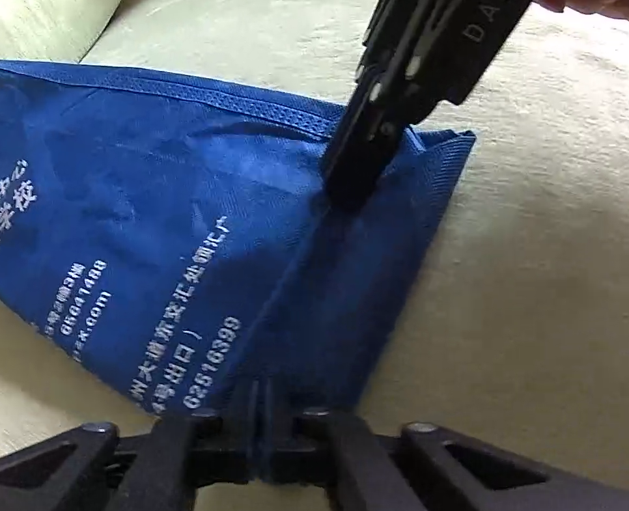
Q1. Based on this photo, what's the distance between the spot at pixel <431, 441> and the spot at pixel <437, 316> in cm?
A1. ~7.7 centimeters

Q2. Which of these is closer to the viewer: the spot at pixel <123, 383> or the spot at pixel <525, 401>?
A2. The spot at pixel <525, 401> is closer to the camera.

Q3. Tell me the distance from the viewpoint to the spot at pixel <66, 491>. Give it in cm.
A3. About 6.2 centimeters.

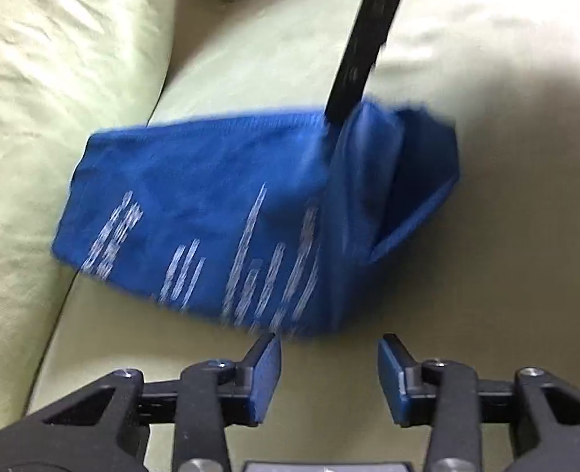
Q4. Based on this photo, what's the distance between the spot at pixel <411, 298> and the spot at pixel <431, 104> in cm?
A4. ~11.2 centimeters

Q5. Which of these is closer to the viewer: the spot at pixel <431, 104> or the spot at pixel <294, 106>?
A5. The spot at pixel <431, 104> is closer to the camera.

Q6. Tell me the distance from the viewpoint to the spot at pixel <411, 298>. Give it in cm.
A6. About 17.8 centimeters.

